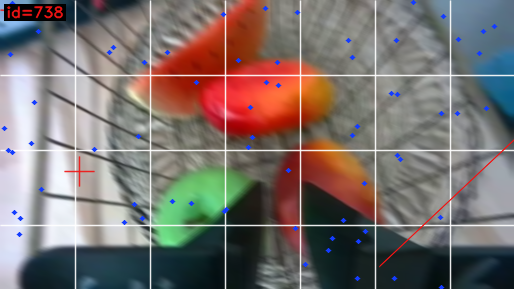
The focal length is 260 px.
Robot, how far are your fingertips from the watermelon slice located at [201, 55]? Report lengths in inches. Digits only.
5.8
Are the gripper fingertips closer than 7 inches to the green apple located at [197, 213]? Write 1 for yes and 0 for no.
1
